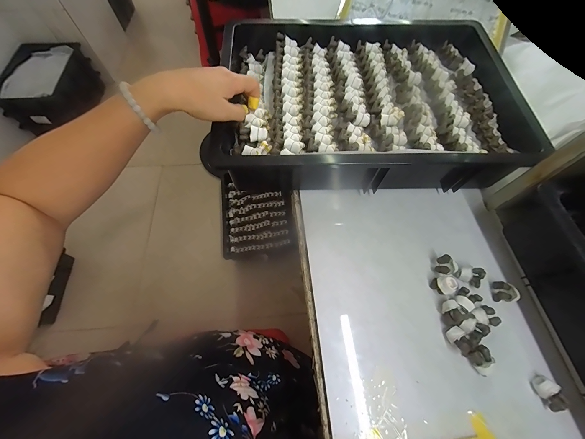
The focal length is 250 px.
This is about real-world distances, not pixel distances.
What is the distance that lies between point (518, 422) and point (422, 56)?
534 millimetres

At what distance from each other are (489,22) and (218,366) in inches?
34.29

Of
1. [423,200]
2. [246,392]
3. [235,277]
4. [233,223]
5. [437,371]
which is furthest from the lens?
[233,223]

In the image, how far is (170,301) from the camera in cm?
103.3

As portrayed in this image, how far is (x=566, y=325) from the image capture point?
0.288m

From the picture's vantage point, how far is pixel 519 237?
335mm

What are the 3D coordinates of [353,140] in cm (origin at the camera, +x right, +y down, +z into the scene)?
(8.5, -11.1, 35.2)

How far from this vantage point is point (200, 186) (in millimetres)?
1242

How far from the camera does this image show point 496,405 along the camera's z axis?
0.283m

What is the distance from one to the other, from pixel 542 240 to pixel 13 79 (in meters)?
2.428

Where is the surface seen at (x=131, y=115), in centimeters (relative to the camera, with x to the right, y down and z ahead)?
(-17.0, -11.0, 26.5)

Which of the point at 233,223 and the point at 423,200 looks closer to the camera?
the point at 423,200

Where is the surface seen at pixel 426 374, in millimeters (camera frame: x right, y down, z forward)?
(159, 184, 297)

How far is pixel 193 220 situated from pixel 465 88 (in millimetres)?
1103

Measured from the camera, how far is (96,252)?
1.208 metres

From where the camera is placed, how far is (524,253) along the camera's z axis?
323 mm

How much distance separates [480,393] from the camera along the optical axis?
0.949 ft

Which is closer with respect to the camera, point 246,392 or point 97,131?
point 97,131

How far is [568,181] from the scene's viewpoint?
319 mm

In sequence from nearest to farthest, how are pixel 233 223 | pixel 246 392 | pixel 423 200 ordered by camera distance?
pixel 246 392
pixel 423 200
pixel 233 223

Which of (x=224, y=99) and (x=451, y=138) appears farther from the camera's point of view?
(x=451, y=138)

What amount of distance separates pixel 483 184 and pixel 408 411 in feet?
1.137

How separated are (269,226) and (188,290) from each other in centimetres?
45.0
